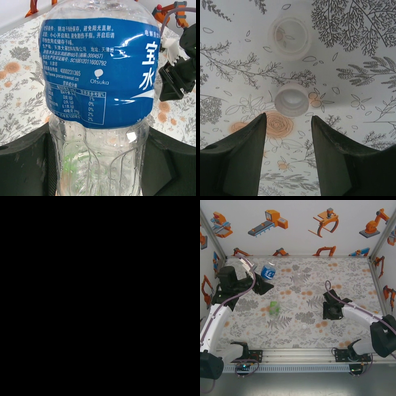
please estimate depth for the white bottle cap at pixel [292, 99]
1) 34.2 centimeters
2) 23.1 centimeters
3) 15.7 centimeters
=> 3)
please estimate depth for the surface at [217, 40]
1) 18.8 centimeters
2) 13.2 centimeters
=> 2)
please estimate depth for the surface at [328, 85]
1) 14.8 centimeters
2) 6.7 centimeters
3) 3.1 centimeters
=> 1)
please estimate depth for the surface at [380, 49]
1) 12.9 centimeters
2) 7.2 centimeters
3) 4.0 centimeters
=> 1)
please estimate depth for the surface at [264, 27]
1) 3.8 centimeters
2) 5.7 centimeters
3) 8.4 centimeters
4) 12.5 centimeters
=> 4)
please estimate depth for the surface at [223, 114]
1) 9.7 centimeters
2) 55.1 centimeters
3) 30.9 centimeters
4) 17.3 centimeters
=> 4)
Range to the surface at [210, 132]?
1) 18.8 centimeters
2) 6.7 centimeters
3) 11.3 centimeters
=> 1)
